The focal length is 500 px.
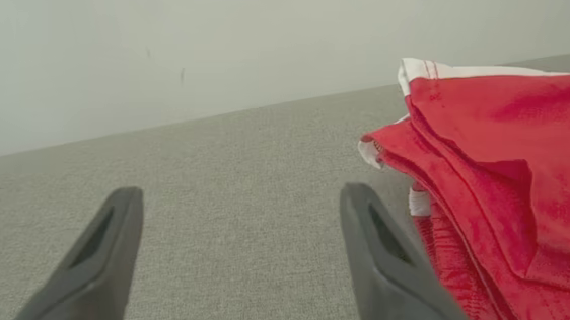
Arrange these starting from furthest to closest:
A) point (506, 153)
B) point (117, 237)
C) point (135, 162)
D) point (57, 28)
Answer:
1. point (57, 28)
2. point (135, 162)
3. point (506, 153)
4. point (117, 237)

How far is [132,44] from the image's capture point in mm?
623

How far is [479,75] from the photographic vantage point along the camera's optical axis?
0.282 metres

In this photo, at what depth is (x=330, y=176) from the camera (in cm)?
34.6

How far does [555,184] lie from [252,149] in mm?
246

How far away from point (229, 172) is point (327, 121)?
0.351 ft

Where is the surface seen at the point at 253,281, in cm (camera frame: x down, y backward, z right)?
(6.6, -26.7, -1.7)

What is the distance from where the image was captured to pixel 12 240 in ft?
1.106

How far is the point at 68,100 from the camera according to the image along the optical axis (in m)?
0.651

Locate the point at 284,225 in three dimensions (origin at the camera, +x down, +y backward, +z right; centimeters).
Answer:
(4.0, -30.5, 0.0)

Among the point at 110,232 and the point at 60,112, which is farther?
the point at 60,112

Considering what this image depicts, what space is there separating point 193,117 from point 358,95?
0.865ft

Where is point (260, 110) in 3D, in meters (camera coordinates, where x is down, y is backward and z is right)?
(-0.049, -0.501, -0.025)

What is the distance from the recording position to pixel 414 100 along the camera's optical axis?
0.267m

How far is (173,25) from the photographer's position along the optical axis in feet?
2.016

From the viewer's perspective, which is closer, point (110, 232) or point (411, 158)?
point (110, 232)

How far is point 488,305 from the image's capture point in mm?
205

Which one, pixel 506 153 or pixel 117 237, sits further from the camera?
pixel 506 153

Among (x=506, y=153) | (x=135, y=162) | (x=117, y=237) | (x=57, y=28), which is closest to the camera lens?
(x=117, y=237)

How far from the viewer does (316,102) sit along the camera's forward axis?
19.57 inches

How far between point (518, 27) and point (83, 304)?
666 millimetres

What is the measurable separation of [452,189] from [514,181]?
2.6 centimetres

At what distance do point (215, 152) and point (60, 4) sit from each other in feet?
1.109
